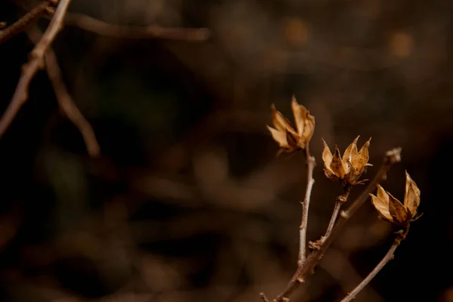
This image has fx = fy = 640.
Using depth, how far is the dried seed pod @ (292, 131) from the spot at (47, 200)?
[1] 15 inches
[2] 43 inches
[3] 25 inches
[1]
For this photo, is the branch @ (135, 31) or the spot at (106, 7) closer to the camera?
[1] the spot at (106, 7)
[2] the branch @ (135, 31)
[2]
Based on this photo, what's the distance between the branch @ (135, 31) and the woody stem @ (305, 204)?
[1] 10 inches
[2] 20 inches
[1]
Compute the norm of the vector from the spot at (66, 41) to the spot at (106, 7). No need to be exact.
2 inches
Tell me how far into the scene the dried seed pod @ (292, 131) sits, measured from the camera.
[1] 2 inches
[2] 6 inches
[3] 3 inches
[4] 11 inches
[4]
